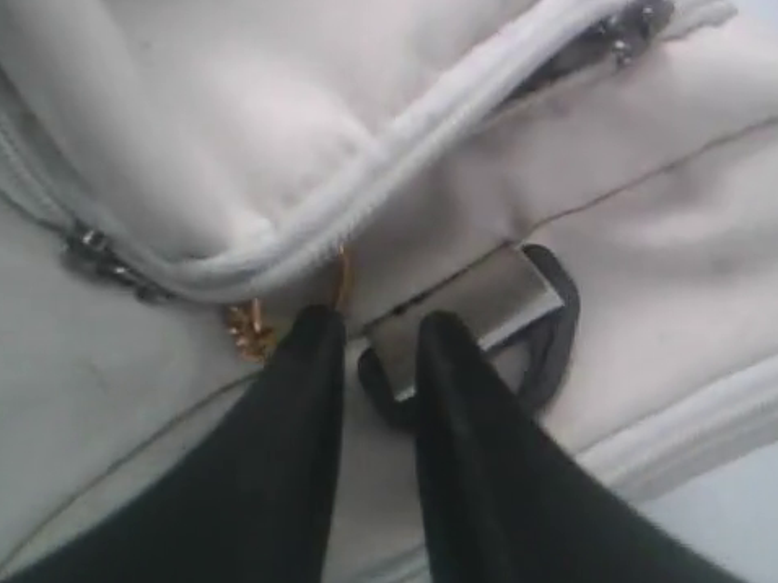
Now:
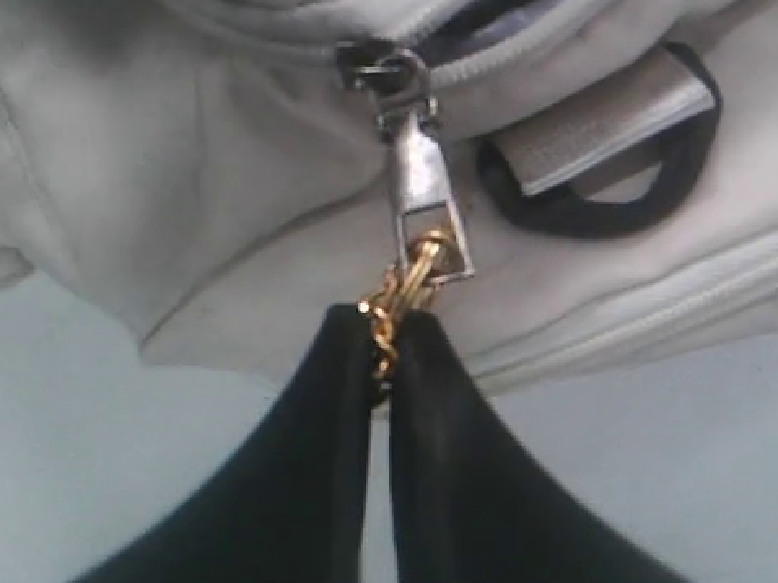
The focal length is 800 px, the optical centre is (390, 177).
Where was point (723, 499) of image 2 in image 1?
out of view
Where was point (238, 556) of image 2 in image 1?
on the gripper
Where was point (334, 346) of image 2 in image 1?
on the gripper
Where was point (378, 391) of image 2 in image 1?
on the gripper
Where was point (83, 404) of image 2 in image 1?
out of view
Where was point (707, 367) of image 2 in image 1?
hidden
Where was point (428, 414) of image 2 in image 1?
on the gripper
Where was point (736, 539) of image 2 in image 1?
out of view
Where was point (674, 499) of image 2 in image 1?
out of view
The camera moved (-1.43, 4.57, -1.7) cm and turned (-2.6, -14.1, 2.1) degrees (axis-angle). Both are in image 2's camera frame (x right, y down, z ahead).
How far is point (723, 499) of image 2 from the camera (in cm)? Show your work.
Match in image 1: out of view, so can't triangulate
Depth ≈ 35.5 cm
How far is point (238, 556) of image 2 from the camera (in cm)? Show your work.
Match in image 1: it moves with the camera, so can't triangulate
Depth ≈ 6.3 cm
